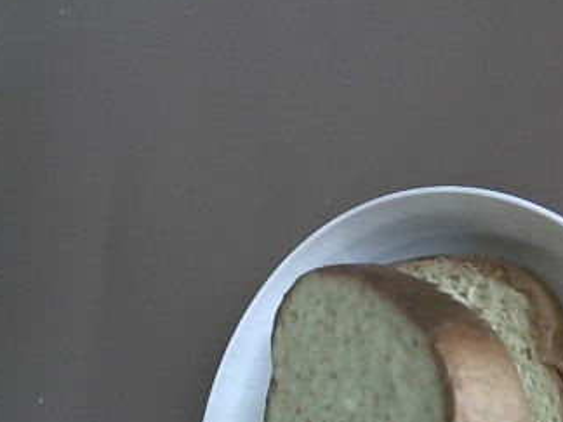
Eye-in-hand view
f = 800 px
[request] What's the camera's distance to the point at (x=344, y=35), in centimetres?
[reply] 32.7
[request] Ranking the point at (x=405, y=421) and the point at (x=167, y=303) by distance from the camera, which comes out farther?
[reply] point at (x=167, y=303)
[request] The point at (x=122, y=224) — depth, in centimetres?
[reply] 42.8
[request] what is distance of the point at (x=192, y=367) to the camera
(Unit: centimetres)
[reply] 36.4
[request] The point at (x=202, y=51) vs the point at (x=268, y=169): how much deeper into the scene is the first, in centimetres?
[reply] 5.3
